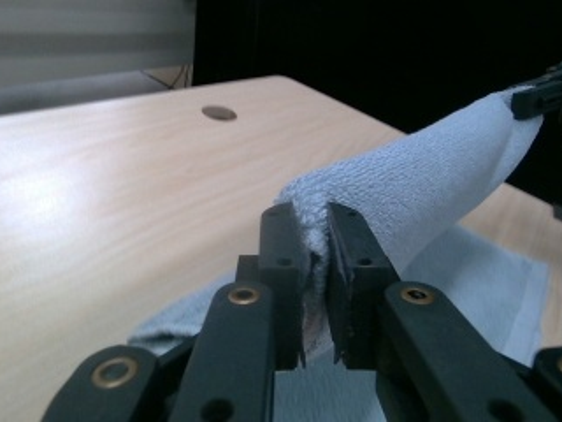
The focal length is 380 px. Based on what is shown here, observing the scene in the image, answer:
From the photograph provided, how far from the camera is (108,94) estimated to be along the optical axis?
1906mm

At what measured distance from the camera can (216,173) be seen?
404 millimetres

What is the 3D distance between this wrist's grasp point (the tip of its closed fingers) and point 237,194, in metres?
0.274

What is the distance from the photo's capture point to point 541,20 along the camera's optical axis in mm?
905

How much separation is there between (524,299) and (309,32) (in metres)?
1.213

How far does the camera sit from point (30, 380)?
7.82 inches

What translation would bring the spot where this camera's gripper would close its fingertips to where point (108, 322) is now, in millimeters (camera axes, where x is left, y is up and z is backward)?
(116, -63, -123)

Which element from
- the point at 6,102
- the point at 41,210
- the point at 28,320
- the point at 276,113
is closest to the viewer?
the point at 28,320

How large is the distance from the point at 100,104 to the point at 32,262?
0.274 m

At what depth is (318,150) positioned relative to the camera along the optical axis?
1.672ft

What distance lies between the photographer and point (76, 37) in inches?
56.08

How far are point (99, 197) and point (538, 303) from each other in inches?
16.12

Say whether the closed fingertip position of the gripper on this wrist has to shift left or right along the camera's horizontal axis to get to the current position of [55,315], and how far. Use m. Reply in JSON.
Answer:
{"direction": "left", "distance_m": 0.147}

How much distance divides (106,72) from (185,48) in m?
0.457

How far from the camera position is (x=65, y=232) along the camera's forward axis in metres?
0.286

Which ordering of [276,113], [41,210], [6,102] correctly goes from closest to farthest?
[41,210]
[276,113]
[6,102]

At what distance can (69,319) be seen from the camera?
0.231 meters

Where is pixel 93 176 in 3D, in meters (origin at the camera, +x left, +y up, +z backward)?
(0.174, 0.032, -0.350)

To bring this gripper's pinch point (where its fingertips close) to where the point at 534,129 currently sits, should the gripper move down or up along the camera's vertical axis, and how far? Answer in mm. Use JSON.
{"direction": "up", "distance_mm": 77}

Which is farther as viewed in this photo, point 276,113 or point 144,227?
point 276,113

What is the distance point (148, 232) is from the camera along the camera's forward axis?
30.8 cm

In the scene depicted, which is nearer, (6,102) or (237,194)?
(237,194)

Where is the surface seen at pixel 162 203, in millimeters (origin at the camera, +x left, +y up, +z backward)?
(108, 7, -343)

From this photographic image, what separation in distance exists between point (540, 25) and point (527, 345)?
36.09 inches

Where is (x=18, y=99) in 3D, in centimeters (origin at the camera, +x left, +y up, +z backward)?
(118.1, 50.2, -167.5)

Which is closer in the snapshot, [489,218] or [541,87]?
[541,87]

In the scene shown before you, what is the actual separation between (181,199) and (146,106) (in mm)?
203
